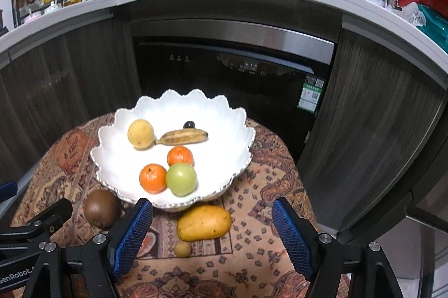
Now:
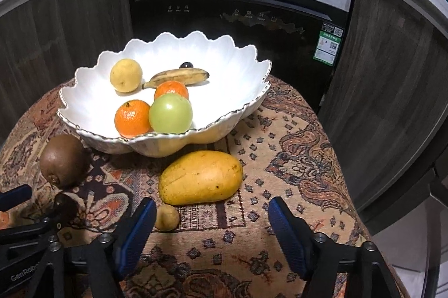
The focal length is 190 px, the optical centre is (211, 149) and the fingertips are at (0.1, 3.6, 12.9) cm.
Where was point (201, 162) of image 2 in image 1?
[204, 214]
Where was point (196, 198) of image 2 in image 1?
[201, 237]
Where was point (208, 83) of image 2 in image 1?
[208, 140]
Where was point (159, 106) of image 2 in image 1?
[174, 173]
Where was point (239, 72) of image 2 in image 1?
[232, 132]
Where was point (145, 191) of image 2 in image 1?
[166, 230]
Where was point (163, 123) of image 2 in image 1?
[177, 187]
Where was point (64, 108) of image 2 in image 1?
[98, 170]
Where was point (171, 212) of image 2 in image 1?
[186, 246]
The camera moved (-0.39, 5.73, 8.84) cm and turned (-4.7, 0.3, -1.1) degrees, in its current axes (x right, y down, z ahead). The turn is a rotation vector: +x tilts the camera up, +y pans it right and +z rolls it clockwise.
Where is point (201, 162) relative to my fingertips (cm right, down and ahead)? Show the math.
Same point in image 1: (204, 214)
Lens distortion: too large to triangulate
Depth by eye ≈ 16.0 cm
Right of the camera = (x − centre x) × depth ÷ focal length = (201 − 211) × 16.0 ÷ 190 = -0.8 cm
Down from the camera = (y − centre y) × depth ÷ focal length = (162 − 149) × 16.0 ÷ 190 = 1.1 cm
From the fingertips = (right, down, depth) − fingertips = (-0.8, 1.1, 16.0) − (0.1, 3.6, 12.9) = (-0.9, -2.5, 3.1) cm
Would the fingertips close on that exact spot? no
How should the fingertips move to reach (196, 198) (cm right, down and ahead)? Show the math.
Same point in image 1: (201, 237)
Lens distortion: too large to triangulate
Depth by eye ≈ 15.3 cm
Right of the camera ≈ -1.3 cm
Down from the camera ≈ 4.1 cm
From the fingertips = (right, down, depth) − fingertips = (-1.3, 4.1, 15.3) − (0.1, 3.6, 12.9) = (-1.4, 0.5, 2.4) cm
Would the fingertips close on that exact spot? no
